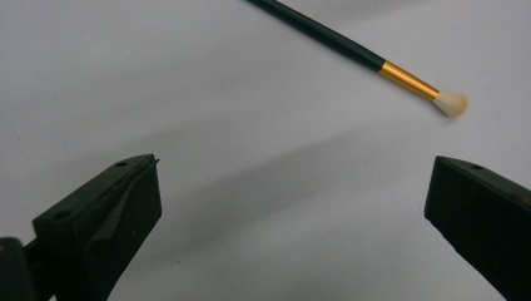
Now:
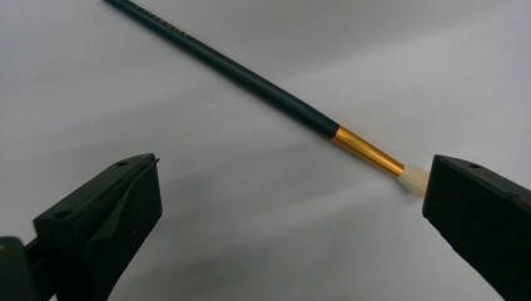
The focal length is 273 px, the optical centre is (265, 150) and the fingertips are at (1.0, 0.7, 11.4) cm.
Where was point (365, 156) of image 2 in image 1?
[406, 83]
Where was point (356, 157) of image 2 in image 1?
[398, 85]
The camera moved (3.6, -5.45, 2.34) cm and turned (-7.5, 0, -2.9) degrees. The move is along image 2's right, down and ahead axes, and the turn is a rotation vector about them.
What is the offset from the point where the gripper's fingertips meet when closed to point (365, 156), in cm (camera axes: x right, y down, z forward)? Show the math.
In image 1: (406, 83)
Lens distortion: small
Without the rotation = (406, 83) rotated by (7.5, 0, 2.9) degrees = (416, 51)
Shift in y = 51 − 156 = -105 px
Pixels from centre = 51 − 150 = -99 px
Depth = (focal length × move down − pixels from centre × move ahead) ÷ shift = (273 × (-5.45) − (-99) × 2.34) ÷ (-105) = (-1487.85 − (-231.66)) ÷ (-105) = -1256.19 ÷ (-105) = 12.0 cm
Right of the camera = (x − centre x) × depth ÷ focal length = (365 − 265) × 12.0 ÷ 273 = 4.4 cm
Down from the camera = (y − centre y) × depth ÷ focal length = (156 − 150) × 12.0 ÷ 273 = 0.3 cm
From the fingertips = (right, down, depth) − fingertips = (4.4, 0.3, 12.0) − (1.0, 0.7, 11.4) = (3.4, -0.4, 0.6) cm
Between the fingers? maybe
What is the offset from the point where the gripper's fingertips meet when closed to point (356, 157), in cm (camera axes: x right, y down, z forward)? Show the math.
In image 1: (398, 85)
Lens distortion: small
Without the rotation = (398, 85) rotated by (7.5, 0, 2.9) degrees = (407, 53)
Shift in y = 53 − 157 = -104 px
Pixels from centre = 53 − 150 = -97 px
Depth = (focal length × move down − pixels from centre × move ahead) ÷ shift = (273 × (-5.45) − (-97) × 2.34) ÷ (-104) = (-1487.85 − (-226.98)) ÷ (-104) = -1260.87 ÷ (-104) = 12.1 cm
Right of the camera = (x − centre x) × depth ÷ focal length = (356 − 265) × 12.1 ÷ 273 = 4.0 cm
Down from the camera = (y − centre y) × depth ÷ focal length = (157 − 150) × 12.1 ÷ 273 = 0.3 cm
From the fingertips = (right, down, depth) − fingertips = (4.0, 0.3, 12.1) − (1.0, 0.7, 11.4) = (3.0, -0.4, 0.7) cm
Between the fingers? maybe
